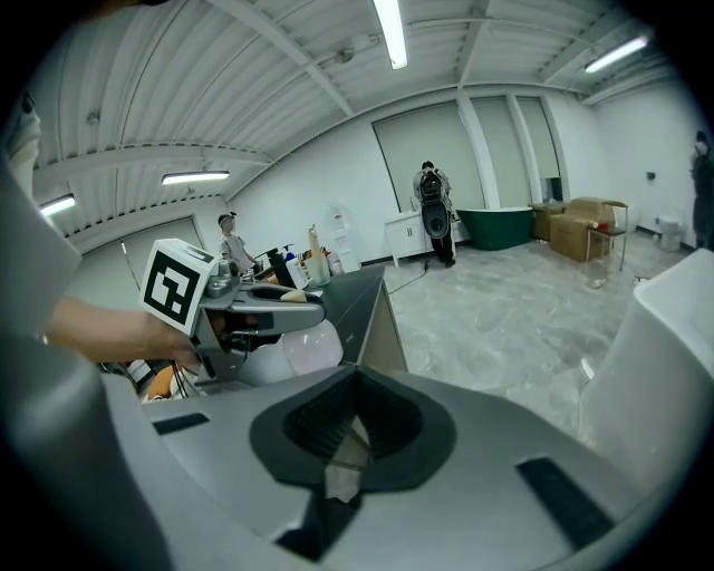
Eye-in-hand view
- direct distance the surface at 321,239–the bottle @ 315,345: 3.31 meters
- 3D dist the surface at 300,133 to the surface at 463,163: 2.85 meters
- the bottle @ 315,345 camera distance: 0.19 meters
